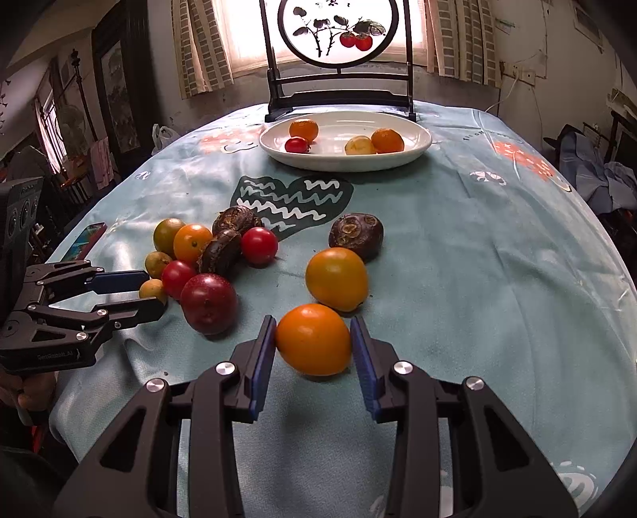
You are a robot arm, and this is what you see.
Roughly how far is the surface at (x=281, y=200) from the surface at (x=397, y=57) in the actual scene?
[A] 1099 mm
[B] 544 mm
[A]
From where this photo was taken, how far away is the surface at (x=210, y=395)?
[A] 271 mm
[B] 62 mm
[C] 129 mm
[D] 569 mm
[B]
What depth does the camera see the surface at (x=281, y=200) at?
[A] 94 mm
[B] 261 mm
[C] 156 mm
[D] 56 mm
[B]
Which object, the surface at (x=397, y=57) or the surface at (x=439, y=171), has more distance to the camera?
[A] the surface at (x=397, y=57)
[B] the surface at (x=439, y=171)
[A]
Distance from camera to the surface at (x=440, y=133) minus distance to the surface at (x=473, y=434): what is it?
[A] 163 mm
[B] 325 mm
[C] 81 mm
[B]
What distance separates the surface at (x=183, y=240) from the camera?
[A] 316 mm
[B] 180 mm
[B]
